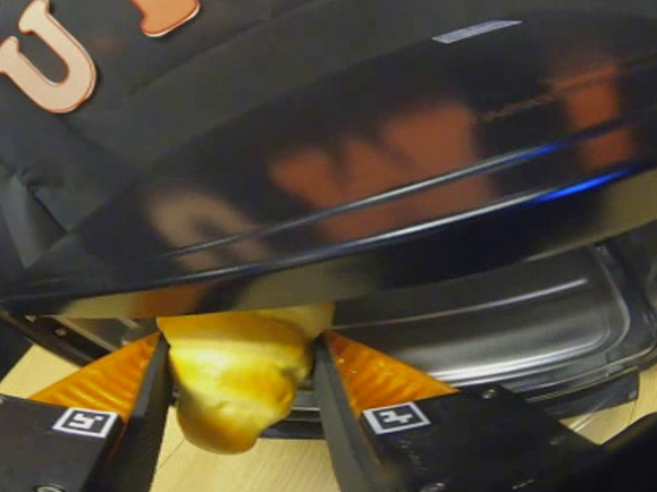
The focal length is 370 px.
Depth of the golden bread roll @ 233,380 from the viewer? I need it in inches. 4.5 inches
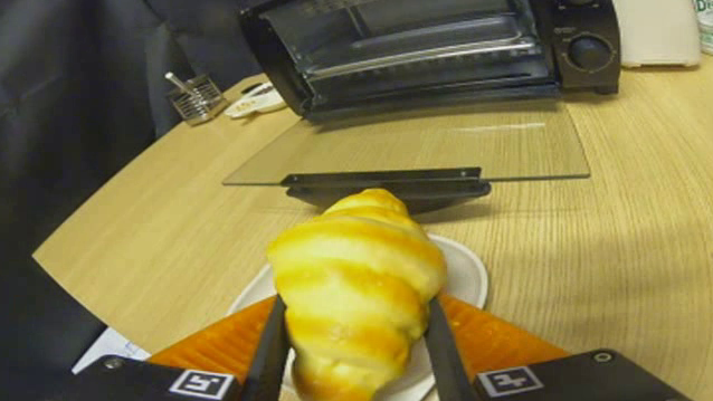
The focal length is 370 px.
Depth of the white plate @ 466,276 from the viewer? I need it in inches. 8.3 inches
